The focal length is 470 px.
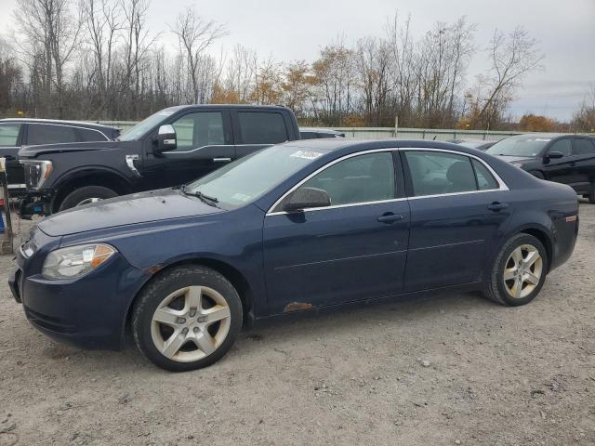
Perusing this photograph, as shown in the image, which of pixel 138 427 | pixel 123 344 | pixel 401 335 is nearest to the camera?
pixel 138 427

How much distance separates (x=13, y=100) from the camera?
39.1 metres

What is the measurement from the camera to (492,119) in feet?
121

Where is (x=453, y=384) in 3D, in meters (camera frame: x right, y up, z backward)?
(1.00, -1.04, -3.05)

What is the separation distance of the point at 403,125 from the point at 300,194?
3148cm

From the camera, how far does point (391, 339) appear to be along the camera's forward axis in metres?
3.69

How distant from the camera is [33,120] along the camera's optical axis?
8.73 m

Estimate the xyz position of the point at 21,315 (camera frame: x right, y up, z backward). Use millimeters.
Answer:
(-2357, -791, -4039)

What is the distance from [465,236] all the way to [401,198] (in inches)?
27.1

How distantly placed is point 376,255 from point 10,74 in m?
46.1

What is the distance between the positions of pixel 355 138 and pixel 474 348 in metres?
1.95

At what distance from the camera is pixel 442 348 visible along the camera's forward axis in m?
3.55

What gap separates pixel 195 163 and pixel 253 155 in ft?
7.69

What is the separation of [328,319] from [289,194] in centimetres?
128

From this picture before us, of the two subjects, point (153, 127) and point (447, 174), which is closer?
point (447, 174)

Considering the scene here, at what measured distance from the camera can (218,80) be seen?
3650 cm

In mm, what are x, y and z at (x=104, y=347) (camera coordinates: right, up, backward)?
(-1213, -780, -2969)

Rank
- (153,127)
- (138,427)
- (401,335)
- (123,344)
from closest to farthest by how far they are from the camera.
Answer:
(138,427)
(123,344)
(401,335)
(153,127)

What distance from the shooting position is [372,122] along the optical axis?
114 ft

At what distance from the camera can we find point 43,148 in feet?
19.9

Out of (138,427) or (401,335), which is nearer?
(138,427)

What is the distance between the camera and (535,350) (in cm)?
353

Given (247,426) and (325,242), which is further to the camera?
(325,242)
